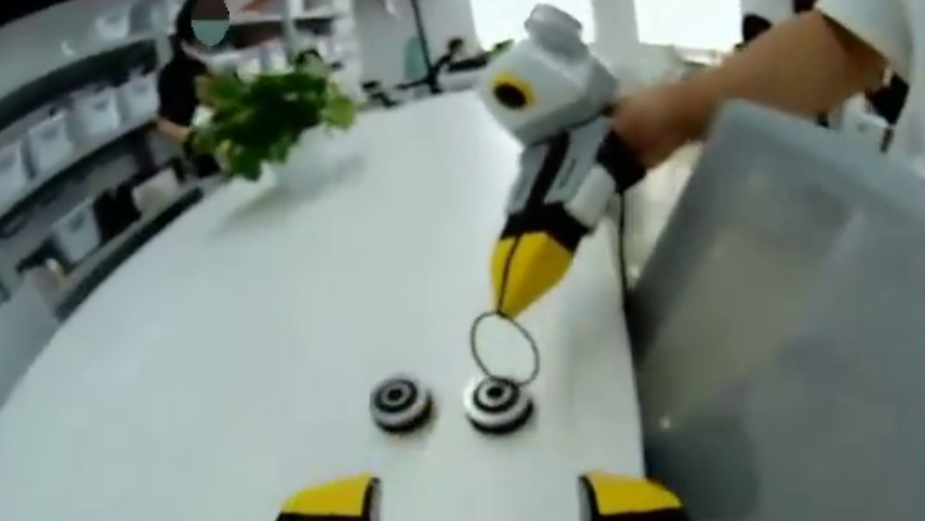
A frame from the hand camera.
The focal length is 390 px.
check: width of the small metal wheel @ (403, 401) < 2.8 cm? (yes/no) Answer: No.
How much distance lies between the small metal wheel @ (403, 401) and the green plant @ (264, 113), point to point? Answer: 67.9 cm.
